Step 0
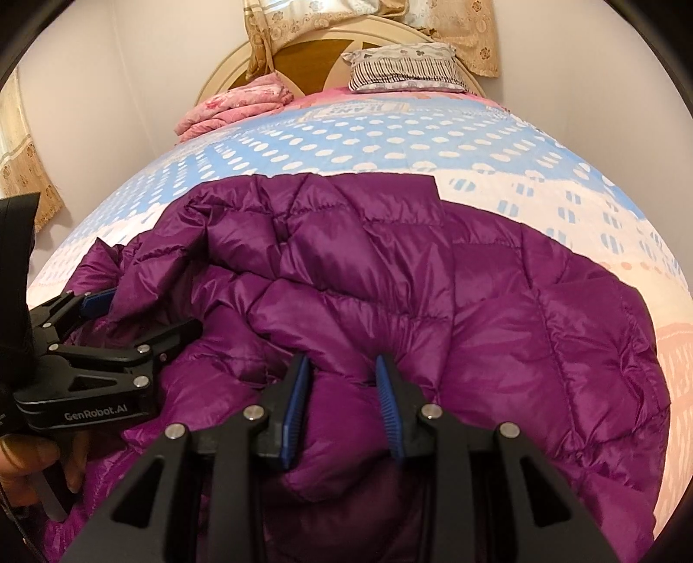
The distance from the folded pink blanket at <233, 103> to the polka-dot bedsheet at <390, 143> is 1056 millimetres.
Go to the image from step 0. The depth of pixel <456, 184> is 241 millimetres.
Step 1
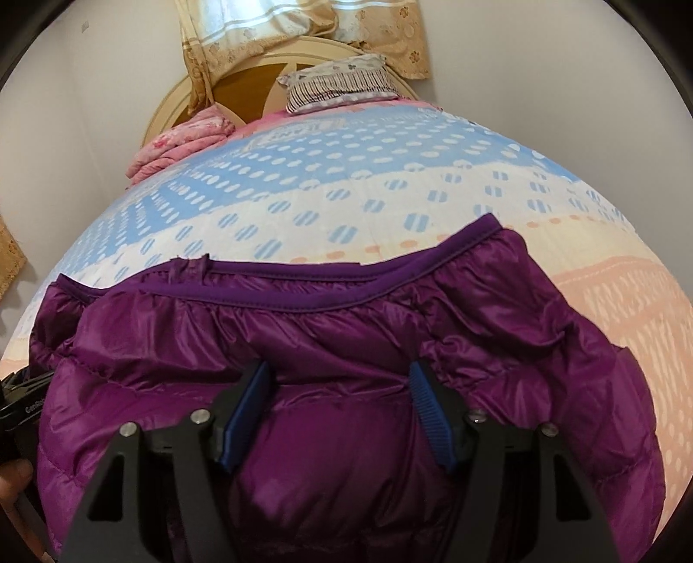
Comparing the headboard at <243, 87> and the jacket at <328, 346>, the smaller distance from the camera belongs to the jacket.
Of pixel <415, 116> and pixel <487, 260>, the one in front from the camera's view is pixel <487, 260>.
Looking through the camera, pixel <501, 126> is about 1312 millimetres away.
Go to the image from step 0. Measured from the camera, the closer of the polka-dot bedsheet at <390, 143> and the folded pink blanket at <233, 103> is the polka-dot bedsheet.
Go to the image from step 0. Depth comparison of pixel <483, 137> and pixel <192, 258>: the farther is pixel <483, 137>.
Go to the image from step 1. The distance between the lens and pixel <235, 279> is 142 millimetres.
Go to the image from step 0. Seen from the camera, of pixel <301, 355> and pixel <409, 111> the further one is pixel <409, 111>.
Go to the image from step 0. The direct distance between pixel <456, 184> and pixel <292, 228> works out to 190 millimetres.
